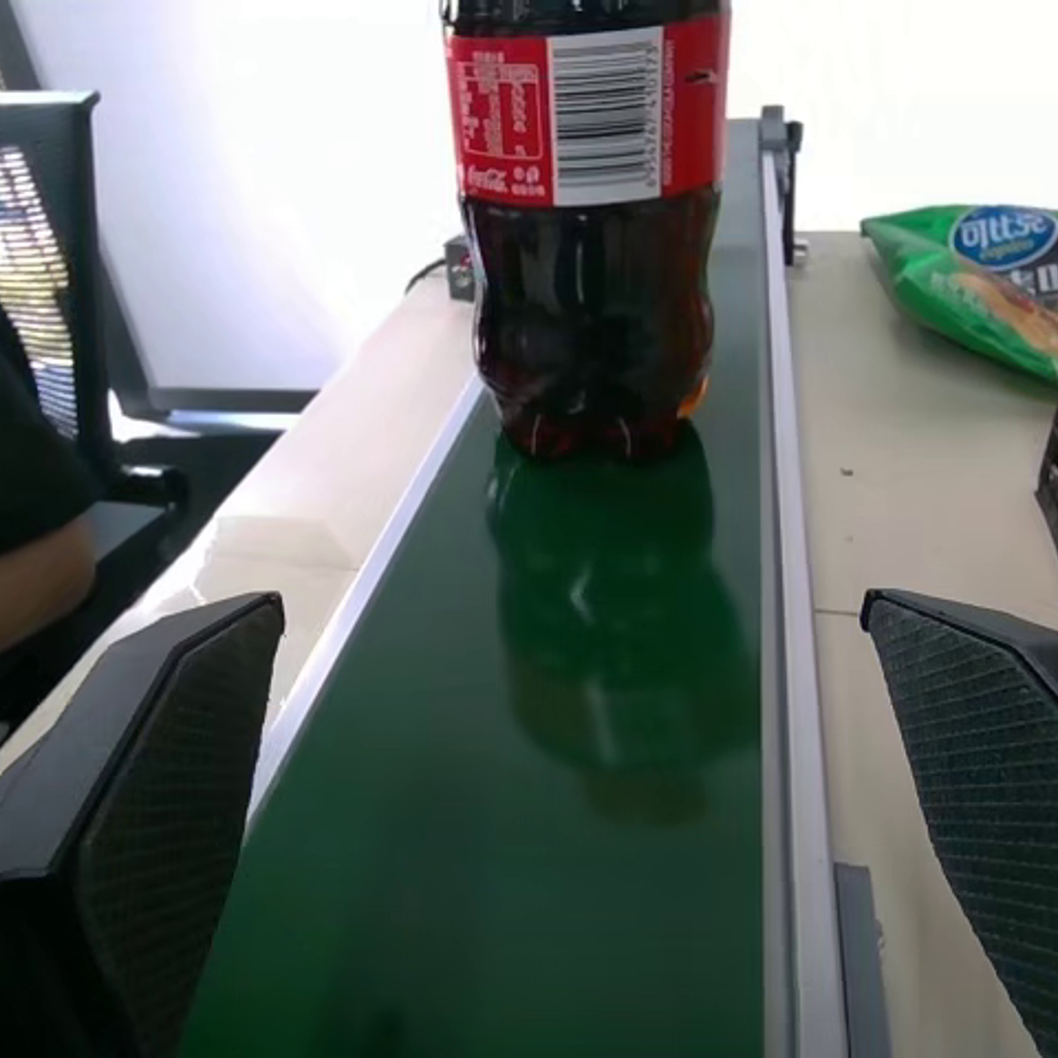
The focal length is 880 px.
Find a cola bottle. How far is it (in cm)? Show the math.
Location: (589, 219)
Opposite edges: (466, 230), (713, 230)
Size in pixels = 713 − 466 = 247 px
True size ≈ 5.7 cm
Depth = focal length × true size / size in pixels = 880 × 5.7 / 247 = 20.3 cm
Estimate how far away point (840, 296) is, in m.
0.455
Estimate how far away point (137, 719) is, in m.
0.067
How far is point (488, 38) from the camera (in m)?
0.176
